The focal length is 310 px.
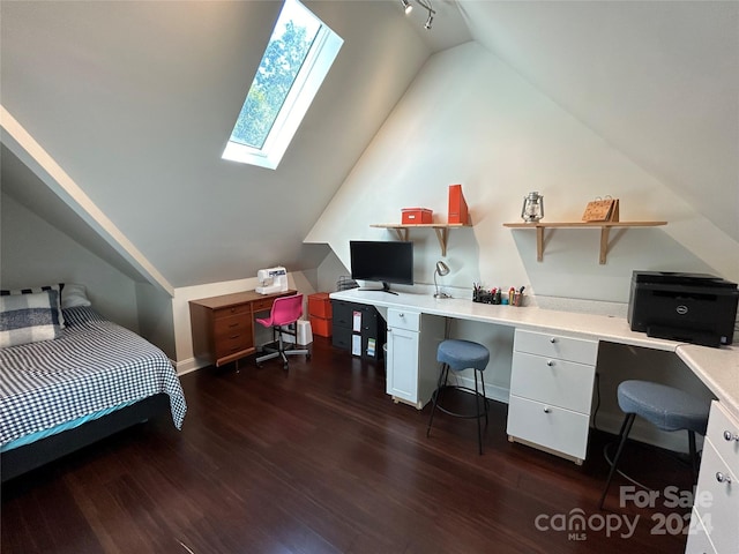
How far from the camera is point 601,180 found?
7.29 ft

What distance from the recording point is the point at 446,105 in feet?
9.22

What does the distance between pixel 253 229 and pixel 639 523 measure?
3.61 meters

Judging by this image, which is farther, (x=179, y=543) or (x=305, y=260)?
(x=305, y=260)

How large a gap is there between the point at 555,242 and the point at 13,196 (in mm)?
4644

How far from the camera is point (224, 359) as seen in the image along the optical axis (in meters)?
3.27

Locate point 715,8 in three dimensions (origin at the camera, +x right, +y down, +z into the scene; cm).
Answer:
(84, -65, 76)

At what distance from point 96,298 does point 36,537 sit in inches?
98.9

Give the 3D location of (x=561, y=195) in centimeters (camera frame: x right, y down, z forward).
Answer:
(145, -61, 237)

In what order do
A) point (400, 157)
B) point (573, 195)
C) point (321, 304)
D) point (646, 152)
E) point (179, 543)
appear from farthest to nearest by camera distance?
1. point (321, 304)
2. point (400, 157)
3. point (573, 195)
4. point (646, 152)
5. point (179, 543)

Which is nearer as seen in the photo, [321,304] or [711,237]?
[711,237]

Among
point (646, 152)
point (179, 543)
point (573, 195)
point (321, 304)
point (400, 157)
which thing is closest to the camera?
point (179, 543)

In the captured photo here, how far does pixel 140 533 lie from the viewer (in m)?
1.57

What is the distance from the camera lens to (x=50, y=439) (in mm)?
1876

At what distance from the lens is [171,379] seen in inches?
90.5

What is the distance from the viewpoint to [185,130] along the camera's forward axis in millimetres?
2111

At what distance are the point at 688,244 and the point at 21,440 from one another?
4.16m

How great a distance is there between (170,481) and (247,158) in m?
2.36

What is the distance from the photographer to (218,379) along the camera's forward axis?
318cm

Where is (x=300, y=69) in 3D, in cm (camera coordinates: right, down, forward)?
(-55, -165, 250)

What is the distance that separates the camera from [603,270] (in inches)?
89.7

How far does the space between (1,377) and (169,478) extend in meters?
1.18

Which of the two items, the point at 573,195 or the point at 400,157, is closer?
the point at 573,195
